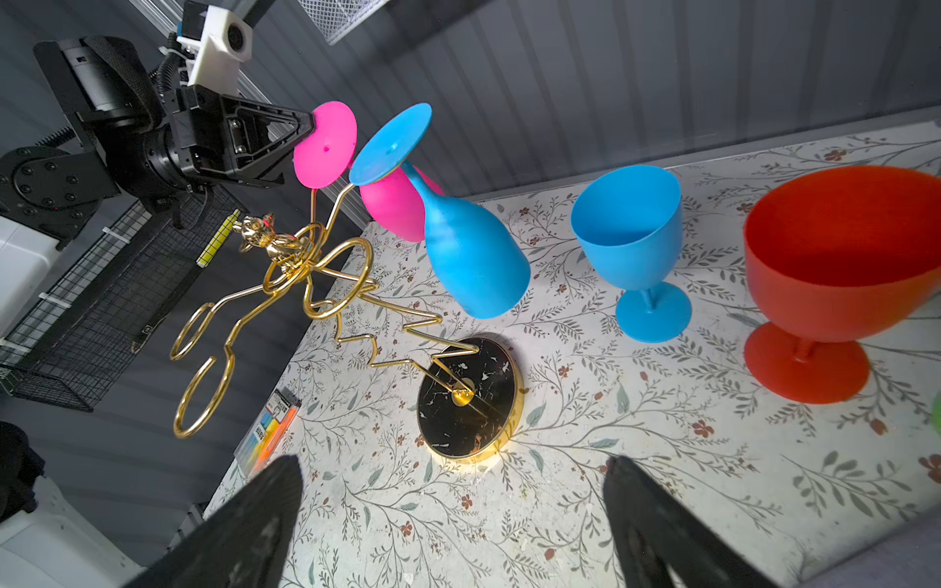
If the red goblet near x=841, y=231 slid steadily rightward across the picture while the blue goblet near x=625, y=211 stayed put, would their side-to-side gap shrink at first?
no
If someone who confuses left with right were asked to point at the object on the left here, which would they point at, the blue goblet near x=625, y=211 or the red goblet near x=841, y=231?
the red goblet
